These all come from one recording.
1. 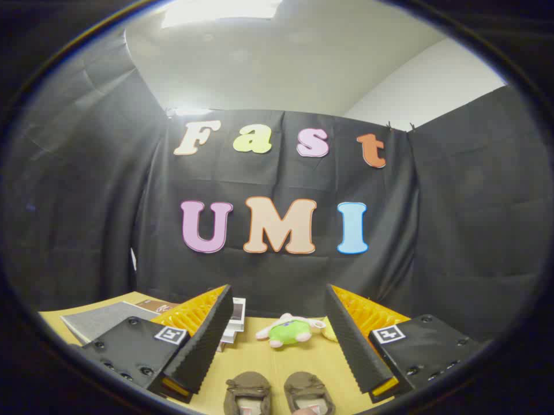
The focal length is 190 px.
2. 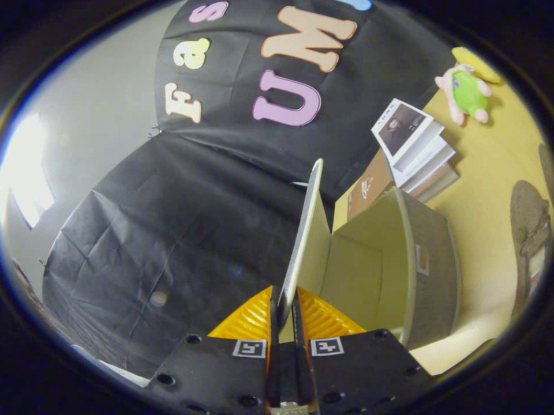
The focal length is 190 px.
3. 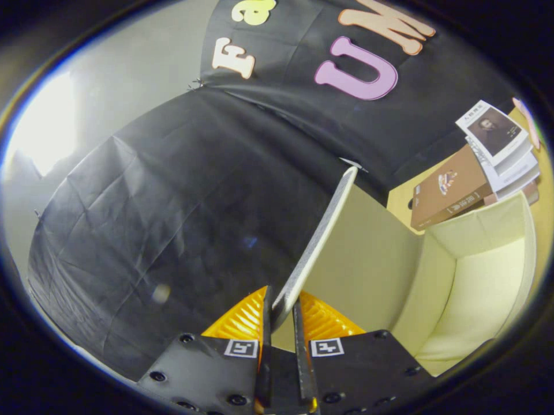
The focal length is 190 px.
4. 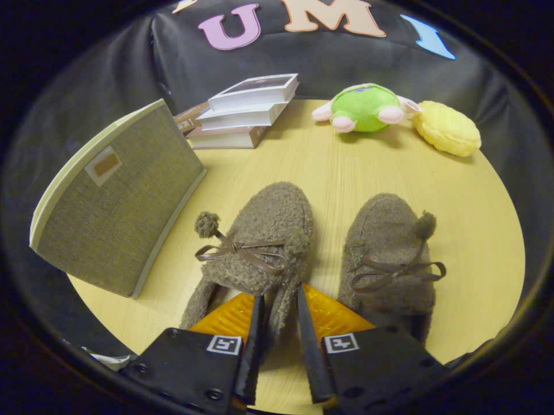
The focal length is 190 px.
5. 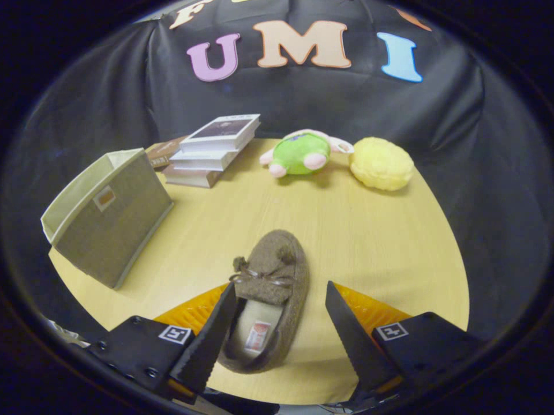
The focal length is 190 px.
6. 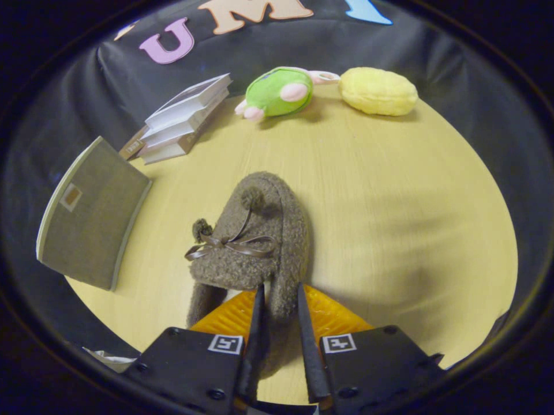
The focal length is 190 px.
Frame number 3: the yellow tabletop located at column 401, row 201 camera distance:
26 inches
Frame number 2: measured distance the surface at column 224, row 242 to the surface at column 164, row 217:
13 inches
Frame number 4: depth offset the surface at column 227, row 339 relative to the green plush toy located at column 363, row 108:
-8 inches
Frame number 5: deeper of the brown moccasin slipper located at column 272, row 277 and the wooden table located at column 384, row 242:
the wooden table
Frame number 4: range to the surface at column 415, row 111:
10 inches
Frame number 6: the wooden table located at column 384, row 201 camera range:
8 inches
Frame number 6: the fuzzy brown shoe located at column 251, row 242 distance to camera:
6 inches
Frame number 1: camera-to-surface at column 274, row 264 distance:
37 inches
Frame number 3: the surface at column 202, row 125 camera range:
33 inches
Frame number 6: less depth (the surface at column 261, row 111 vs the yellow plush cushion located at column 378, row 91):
the yellow plush cushion located at column 378, row 91
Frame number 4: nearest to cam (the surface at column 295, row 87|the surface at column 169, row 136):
the surface at column 169, row 136
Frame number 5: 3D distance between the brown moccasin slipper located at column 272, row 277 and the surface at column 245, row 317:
3 inches
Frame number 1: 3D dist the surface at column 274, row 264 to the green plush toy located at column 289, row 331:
19 inches
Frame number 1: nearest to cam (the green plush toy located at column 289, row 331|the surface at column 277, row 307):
the green plush toy located at column 289, row 331
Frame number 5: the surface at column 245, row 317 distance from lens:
8 inches
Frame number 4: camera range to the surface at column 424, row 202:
8 inches
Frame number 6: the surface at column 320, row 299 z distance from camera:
4 inches
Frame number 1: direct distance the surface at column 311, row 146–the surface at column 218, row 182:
24 inches
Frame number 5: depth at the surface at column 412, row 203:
14 inches
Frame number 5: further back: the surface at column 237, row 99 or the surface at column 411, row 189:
the surface at column 237, row 99
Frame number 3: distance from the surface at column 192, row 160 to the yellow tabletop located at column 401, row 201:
35 inches
